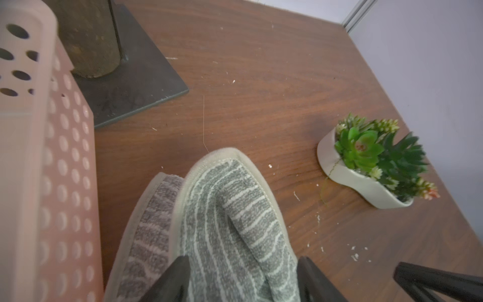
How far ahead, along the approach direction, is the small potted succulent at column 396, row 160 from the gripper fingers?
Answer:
15 centimeters forward.
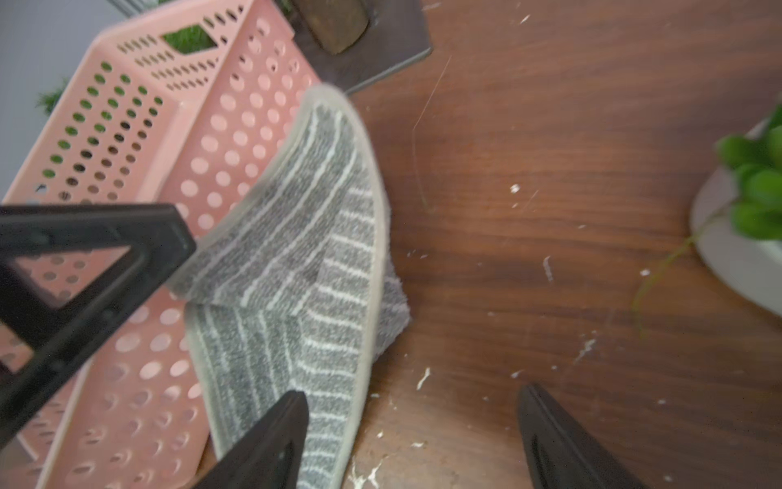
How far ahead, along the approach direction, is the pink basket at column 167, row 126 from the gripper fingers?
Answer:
31 centimeters forward.
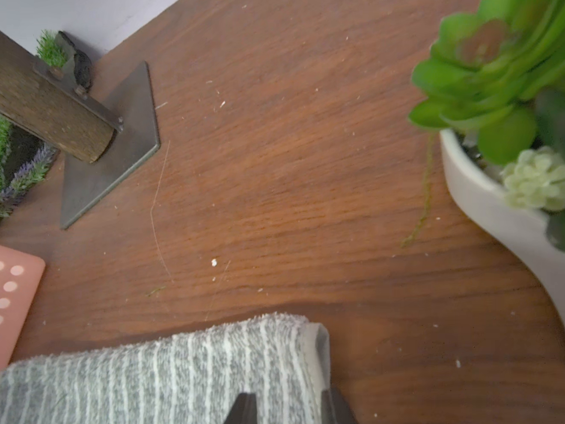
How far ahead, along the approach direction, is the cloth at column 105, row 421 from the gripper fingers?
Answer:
5 centimeters forward.
